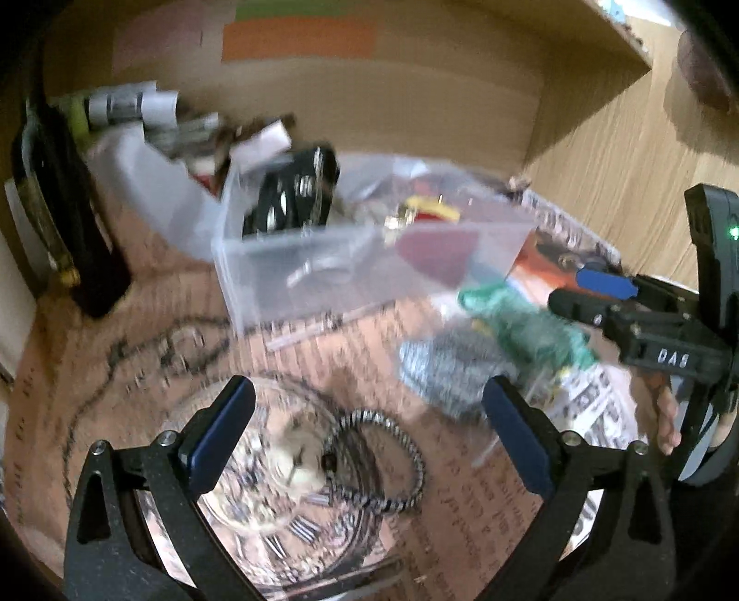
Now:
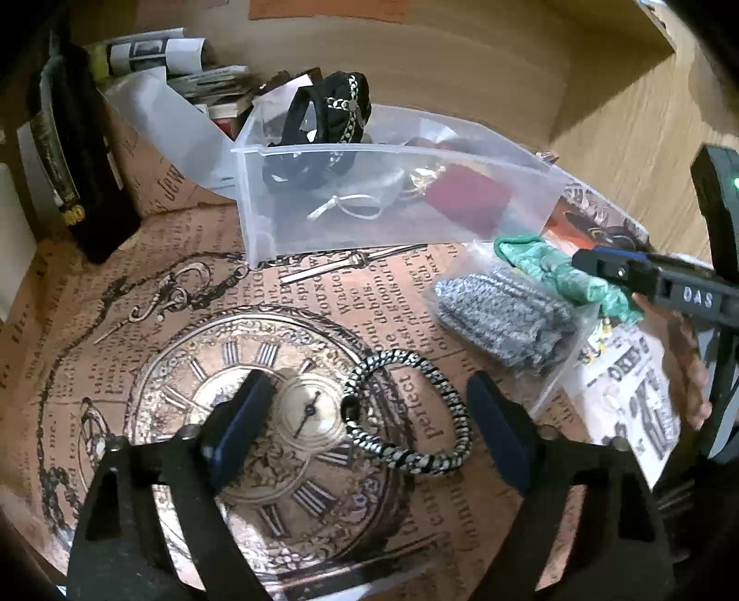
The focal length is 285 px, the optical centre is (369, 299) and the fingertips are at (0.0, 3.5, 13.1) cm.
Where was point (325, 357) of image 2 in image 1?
[307, 417]
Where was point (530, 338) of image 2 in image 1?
[478, 399]
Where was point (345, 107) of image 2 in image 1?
[311, 193]
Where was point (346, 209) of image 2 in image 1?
[320, 276]
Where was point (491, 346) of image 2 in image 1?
[444, 407]
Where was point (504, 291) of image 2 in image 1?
[457, 355]
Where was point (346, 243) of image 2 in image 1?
[321, 306]
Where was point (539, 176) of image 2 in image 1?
[503, 227]
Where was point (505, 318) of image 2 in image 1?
[457, 381]
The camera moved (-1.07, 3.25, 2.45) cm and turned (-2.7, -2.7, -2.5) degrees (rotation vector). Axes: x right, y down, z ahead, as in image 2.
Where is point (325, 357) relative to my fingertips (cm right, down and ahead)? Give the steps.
Match in image 1: (307, 417)
Lens distortion: too large to triangulate
Depth ~ 13.3 cm
Right of the camera = (x - centre x) * depth / focal length = (325 - 369) * 13.3 / 285 = -2.1 cm
Down from the camera = (y - centre y) * depth / focal length = (357 - 299) * 13.3 / 285 = 2.7 cm
Offset = (right, down, depth) - fingertips = (-2.1, 2.7, 13.3) - (0.0, 3.5, 13.1) = (-2.1, -0.8, 0.2) cm
Between the fingers? maybe
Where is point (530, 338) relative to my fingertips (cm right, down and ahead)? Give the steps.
Match in image 1: (478, 399)
Lens distortion: too large to triangulate
Depth ~ 11.6 cm
Right of the camera ~ 7.4 cm
Down from the camera ~ 1.8 cm
Offset = (right, down, depth) - fingertips = (7.4, 1.8, 11.6) - (0.0, 3.5, 13.1) = (7.4, -1.7, -1.5) cm
Between the fingers? no
